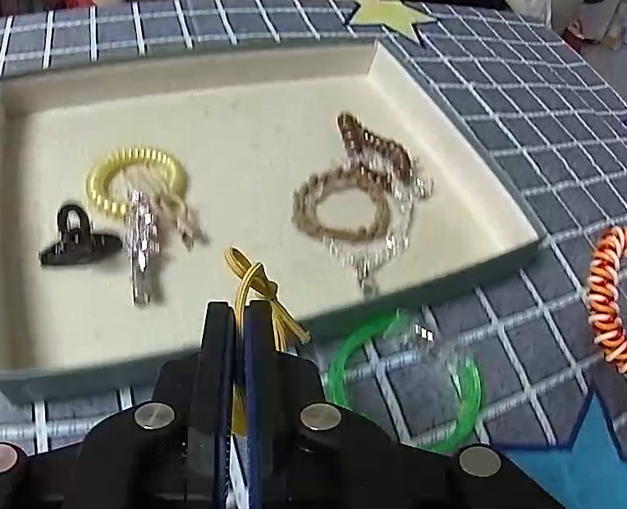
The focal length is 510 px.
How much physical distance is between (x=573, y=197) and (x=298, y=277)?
23.9 centimetres

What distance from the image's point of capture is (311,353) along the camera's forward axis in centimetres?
24.2

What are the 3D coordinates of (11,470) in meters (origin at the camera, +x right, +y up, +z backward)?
(-0.044, -0.035, -0.063)

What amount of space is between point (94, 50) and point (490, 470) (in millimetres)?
399

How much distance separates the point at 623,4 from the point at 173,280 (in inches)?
103.90

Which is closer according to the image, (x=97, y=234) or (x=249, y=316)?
(x=249, y=316)

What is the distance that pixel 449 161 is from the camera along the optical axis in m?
0.341

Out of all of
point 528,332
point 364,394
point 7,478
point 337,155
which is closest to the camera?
point 7,478

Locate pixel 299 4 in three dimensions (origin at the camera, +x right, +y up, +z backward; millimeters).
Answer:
(-9, 244, -453)

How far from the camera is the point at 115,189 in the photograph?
0.270 metres

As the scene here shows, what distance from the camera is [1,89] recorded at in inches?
10.56

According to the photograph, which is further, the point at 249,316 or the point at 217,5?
the point at 217,5

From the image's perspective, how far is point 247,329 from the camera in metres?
0.110

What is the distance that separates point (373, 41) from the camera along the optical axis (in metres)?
0.376

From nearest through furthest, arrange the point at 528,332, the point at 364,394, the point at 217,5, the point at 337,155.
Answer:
the point at 364,394
the point at 528,332
the point at 337,155
the point at 217,5

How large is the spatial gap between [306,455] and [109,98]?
30.6 cm

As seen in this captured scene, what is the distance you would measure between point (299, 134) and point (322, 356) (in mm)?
160

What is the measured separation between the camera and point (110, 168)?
27.3 centimetres

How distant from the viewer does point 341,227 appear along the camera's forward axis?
0.290 meters

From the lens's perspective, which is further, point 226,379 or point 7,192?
point 7,192

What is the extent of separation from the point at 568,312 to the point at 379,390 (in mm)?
141

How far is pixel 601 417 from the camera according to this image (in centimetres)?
24.8

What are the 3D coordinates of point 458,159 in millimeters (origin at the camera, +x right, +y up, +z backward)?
(100, 62, -333)
